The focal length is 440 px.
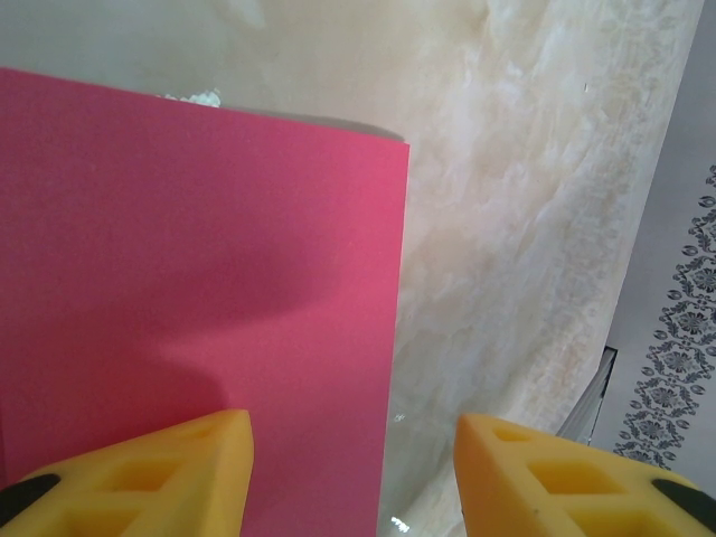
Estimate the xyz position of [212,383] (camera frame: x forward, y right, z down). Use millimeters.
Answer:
(88, -28, 22)

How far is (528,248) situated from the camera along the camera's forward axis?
0.733 feet

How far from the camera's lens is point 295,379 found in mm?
107

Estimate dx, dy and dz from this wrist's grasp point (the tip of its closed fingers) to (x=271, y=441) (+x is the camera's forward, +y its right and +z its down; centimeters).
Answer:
(1.4, -2.0, 0.7)

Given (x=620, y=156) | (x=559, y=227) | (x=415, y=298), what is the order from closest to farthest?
1. (x=415, y=298)
2. (x=559, y=227)
3. (x=620, y=156)

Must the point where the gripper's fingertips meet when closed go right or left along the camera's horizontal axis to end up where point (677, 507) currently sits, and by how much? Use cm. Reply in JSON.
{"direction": "right", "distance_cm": 4.2}

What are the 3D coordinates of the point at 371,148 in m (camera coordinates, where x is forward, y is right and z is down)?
(0.107, 0.005, -0.030)

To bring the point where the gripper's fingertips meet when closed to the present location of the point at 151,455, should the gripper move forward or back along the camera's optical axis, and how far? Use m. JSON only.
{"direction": "back", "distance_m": 0.023}

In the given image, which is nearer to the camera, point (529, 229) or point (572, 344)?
point (529, 229)

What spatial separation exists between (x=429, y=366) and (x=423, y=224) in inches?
2.52

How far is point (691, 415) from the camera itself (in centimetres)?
58.4

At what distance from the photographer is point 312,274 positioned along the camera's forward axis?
0.333ft

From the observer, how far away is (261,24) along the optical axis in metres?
0.080

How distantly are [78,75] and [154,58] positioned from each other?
0.012 metres

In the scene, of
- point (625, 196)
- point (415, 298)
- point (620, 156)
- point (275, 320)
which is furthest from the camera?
point (625, 196)

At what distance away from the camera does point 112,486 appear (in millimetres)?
67

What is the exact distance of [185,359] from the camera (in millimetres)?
82

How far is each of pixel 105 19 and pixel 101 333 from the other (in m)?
0.047

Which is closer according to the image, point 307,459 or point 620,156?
point 307,459

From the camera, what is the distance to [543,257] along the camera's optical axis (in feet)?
0.803

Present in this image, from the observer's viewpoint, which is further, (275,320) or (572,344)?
(572,344)

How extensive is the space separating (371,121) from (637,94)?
0.277 metres

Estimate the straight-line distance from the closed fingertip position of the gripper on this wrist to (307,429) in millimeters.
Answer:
27

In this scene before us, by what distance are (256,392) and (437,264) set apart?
0.084 meters

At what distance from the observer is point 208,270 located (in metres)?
0.081

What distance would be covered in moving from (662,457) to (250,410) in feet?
2.460

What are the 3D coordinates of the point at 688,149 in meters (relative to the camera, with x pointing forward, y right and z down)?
(0.479, 0.372, -0.136)
